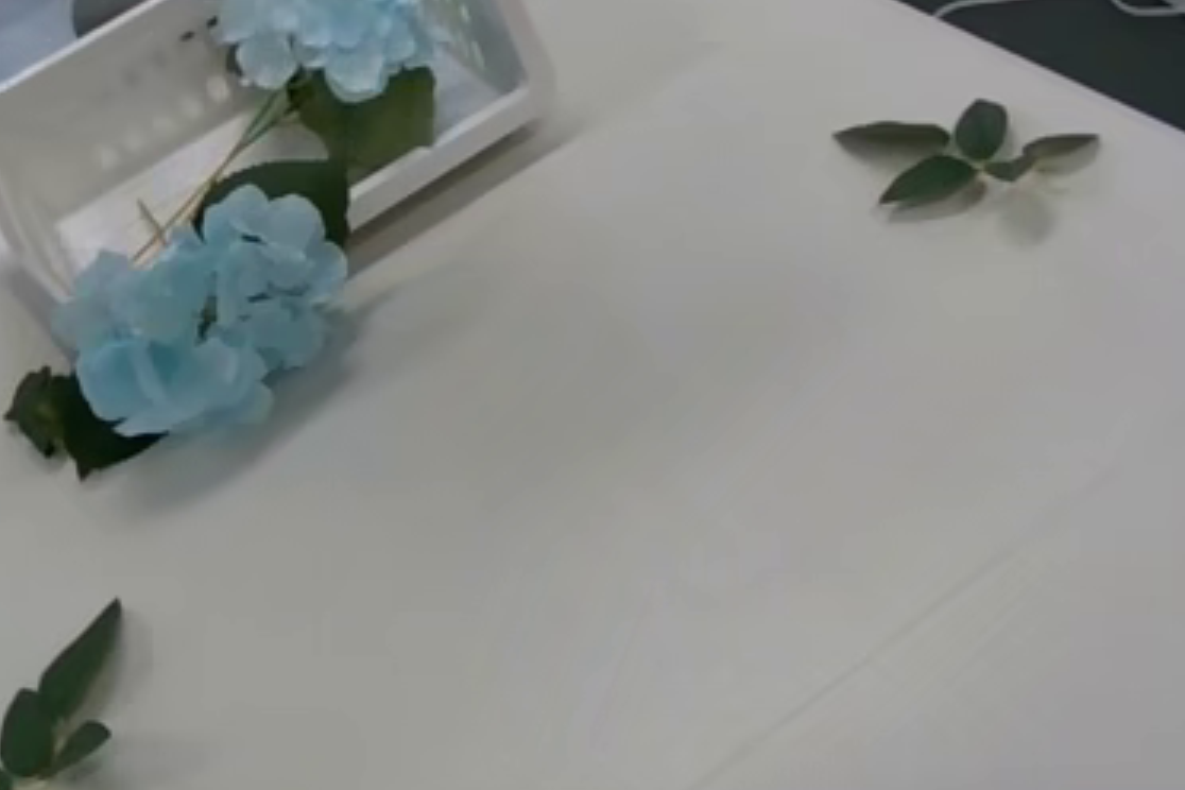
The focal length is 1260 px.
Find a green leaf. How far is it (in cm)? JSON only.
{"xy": [68, 683], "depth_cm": 64.2}
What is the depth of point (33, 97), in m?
0.913
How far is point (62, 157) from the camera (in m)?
0.945
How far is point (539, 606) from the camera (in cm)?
59.4
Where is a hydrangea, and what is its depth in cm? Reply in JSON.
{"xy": [358, 17], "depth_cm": 78.3}
